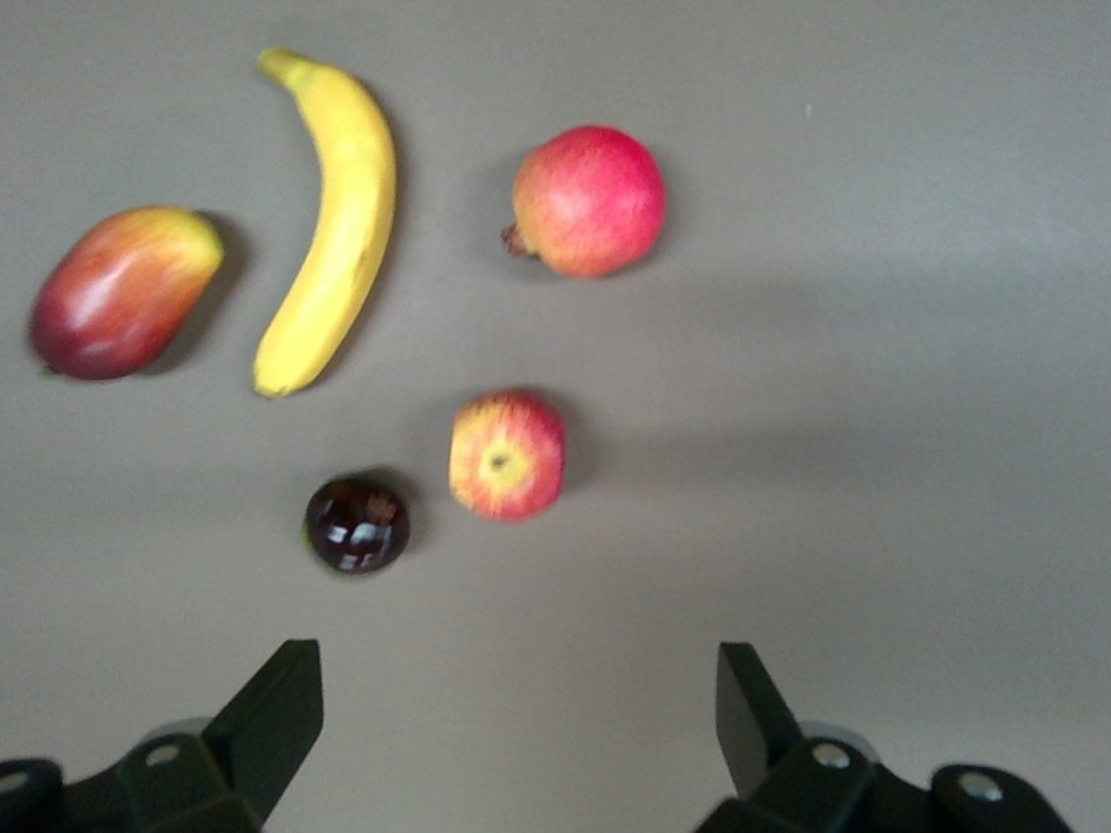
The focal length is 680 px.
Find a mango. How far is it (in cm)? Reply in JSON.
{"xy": [122, 290], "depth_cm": 35.1}
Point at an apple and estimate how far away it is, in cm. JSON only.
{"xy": [509, 455], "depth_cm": 35.5}
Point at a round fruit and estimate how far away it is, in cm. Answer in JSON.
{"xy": [587, 202], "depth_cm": 32.2}
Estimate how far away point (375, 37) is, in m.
0.375
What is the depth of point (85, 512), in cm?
43.3
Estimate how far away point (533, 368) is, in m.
0.410
